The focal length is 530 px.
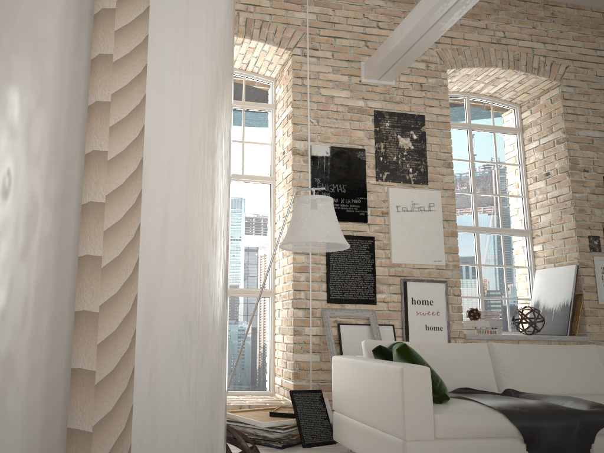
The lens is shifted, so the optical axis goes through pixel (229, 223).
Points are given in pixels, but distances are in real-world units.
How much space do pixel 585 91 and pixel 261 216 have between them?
4073mm

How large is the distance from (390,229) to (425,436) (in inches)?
109

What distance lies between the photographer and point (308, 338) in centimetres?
499

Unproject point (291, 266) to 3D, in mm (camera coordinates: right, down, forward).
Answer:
(607, 421, 5138)

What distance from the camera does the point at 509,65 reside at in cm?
600

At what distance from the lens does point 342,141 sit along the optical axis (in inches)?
214

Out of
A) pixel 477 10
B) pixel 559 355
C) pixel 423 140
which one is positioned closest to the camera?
pixel 559 355

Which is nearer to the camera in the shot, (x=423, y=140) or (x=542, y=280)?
(x=423, y=140)

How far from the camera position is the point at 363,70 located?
5.62m

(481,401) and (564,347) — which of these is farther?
(564,347)

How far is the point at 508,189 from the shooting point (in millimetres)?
6506

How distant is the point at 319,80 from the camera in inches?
218

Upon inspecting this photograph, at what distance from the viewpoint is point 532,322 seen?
5.45 m

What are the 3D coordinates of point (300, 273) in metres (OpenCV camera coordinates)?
(0.69, 0.48, 5.10)

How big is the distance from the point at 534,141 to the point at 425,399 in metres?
4.86

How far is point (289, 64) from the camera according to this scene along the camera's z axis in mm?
5605

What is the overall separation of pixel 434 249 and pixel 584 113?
8.61 ft

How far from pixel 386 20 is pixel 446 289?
118 inches

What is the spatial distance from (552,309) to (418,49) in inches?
128

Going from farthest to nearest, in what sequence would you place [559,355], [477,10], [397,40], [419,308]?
[477,10]
[419,308]
[397,40]
[559,355]

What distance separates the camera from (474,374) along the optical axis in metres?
3.77

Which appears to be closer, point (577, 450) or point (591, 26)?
point (577, 450)

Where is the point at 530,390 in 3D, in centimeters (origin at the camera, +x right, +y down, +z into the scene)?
(217, 120, 380)
